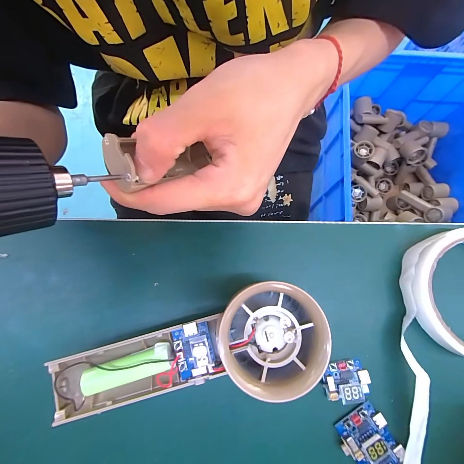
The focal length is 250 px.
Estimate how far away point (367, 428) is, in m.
0.15
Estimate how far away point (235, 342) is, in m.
0.12
